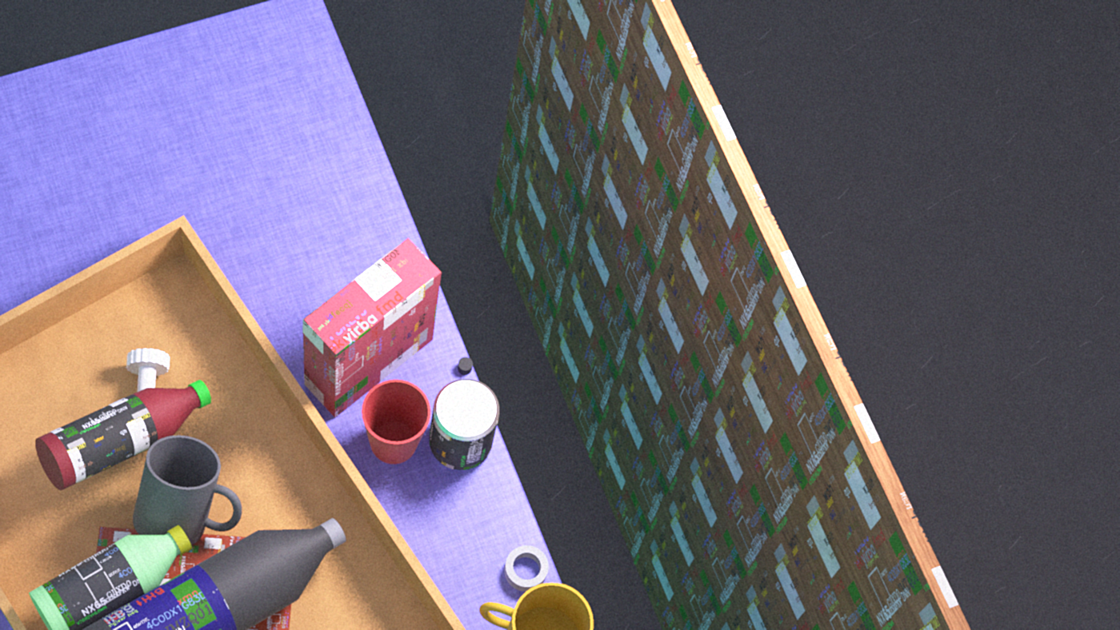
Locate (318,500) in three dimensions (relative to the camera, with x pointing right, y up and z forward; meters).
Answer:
(-0.276, -0.211, 2.356)

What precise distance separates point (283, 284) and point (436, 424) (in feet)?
0.963

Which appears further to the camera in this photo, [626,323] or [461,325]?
[461,325]

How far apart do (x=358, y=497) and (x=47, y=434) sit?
347 millimetres

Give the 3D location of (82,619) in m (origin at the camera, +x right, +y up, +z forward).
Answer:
(-0.503, -0.321, 2.180)

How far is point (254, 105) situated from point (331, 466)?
0.485 meters

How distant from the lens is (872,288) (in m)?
3.566

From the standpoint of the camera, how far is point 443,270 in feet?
11.466

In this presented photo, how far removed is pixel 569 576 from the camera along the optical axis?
3.308m

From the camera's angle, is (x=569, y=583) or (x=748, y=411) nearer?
(x=748, y=411)

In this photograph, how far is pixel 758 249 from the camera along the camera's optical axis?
2.313 m

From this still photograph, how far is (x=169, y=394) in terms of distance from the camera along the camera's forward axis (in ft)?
7.547

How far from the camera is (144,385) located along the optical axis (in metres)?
2.353

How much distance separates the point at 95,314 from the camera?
2416mm

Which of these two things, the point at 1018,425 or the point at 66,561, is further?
the point at 1018,425

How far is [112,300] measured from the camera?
242.6 cm

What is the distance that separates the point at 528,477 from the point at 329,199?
97.5 cm
